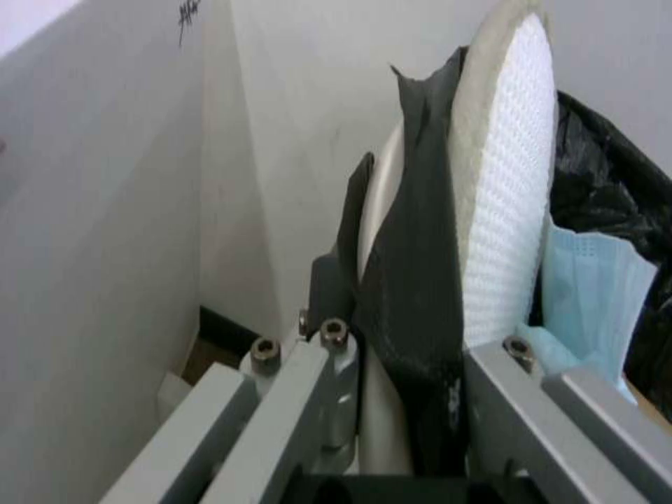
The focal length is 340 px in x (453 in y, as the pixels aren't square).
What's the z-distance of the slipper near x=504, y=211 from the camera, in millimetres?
118
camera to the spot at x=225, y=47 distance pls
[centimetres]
24.6
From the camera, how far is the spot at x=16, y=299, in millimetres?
132
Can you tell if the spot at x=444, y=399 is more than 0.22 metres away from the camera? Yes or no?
no
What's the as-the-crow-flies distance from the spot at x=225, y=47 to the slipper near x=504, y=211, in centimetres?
21.3
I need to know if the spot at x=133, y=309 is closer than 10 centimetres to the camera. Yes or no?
no
